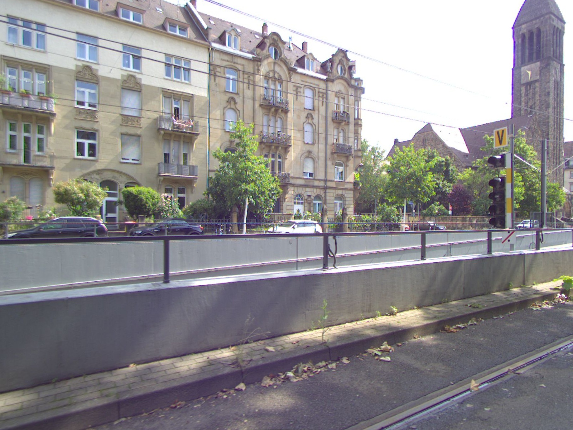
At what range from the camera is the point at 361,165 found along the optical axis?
6297cm

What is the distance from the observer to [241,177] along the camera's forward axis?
73.2 ft

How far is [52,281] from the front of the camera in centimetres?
939

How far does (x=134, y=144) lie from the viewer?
28404 mm

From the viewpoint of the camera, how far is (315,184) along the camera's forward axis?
126 feet

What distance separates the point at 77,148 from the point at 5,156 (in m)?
7.34

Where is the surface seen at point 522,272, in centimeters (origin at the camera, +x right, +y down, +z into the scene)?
(475, 112, 716)

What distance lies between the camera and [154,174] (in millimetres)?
29074

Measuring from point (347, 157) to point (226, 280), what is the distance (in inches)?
1213

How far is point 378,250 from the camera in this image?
54.0ft

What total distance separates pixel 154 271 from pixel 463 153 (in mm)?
70408

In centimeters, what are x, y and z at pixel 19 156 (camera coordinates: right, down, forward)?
(-1848, -387, 2415)

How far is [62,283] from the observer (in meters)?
9.50

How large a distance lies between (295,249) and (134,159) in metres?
20.2

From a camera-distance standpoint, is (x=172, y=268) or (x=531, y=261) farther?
(x=172, y=268)

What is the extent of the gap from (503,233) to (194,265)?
28.5ft

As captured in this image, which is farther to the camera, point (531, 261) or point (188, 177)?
point (188, 177)

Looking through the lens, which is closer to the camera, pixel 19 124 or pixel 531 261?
pixel 531 261

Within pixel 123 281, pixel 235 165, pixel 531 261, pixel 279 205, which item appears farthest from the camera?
pixel 279 205

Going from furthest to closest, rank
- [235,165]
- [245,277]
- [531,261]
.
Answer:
[235,165], [245,277], [531,261]

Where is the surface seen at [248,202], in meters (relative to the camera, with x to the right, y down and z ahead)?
(-2.93, -0.89, 27.14)

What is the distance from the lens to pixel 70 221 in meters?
9.72

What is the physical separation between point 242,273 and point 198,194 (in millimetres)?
20080
